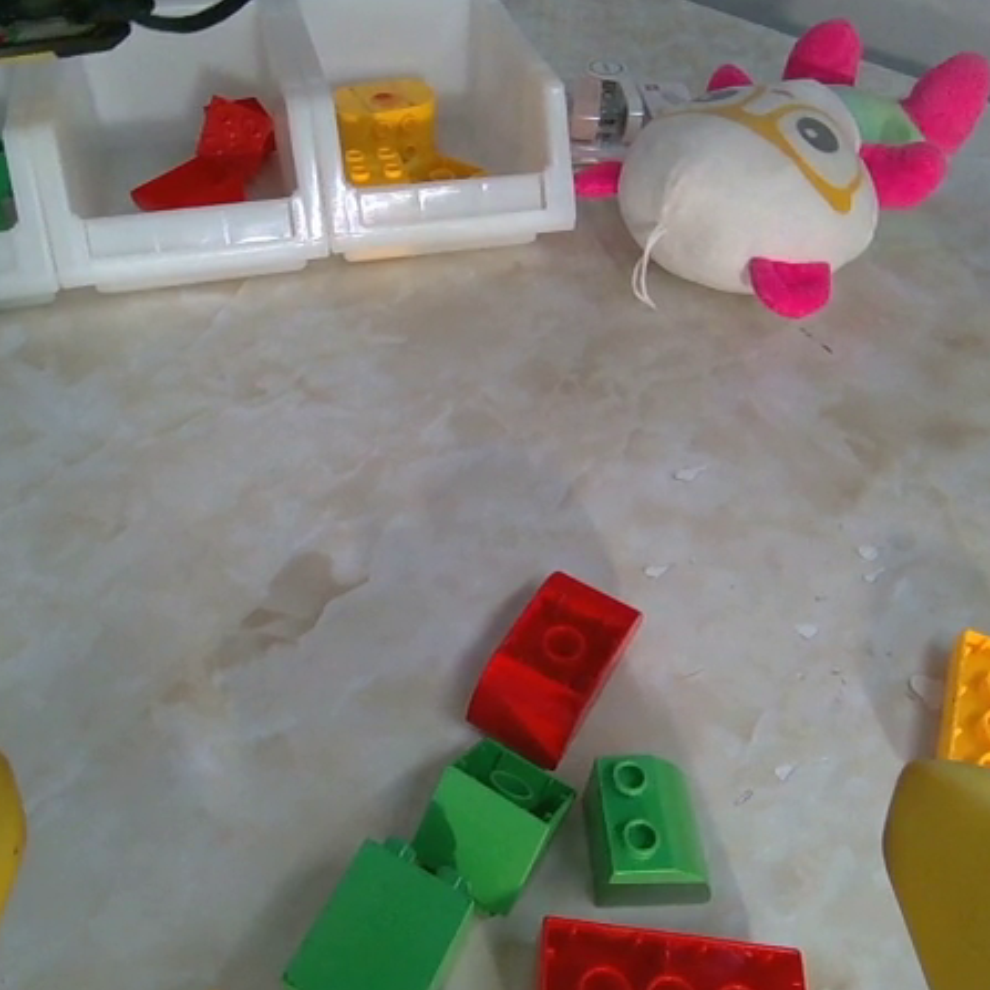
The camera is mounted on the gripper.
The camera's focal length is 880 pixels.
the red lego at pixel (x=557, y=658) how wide 32mm
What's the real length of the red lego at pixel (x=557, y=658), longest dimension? 58mm
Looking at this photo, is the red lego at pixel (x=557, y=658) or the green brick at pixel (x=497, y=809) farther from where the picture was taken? the red lego
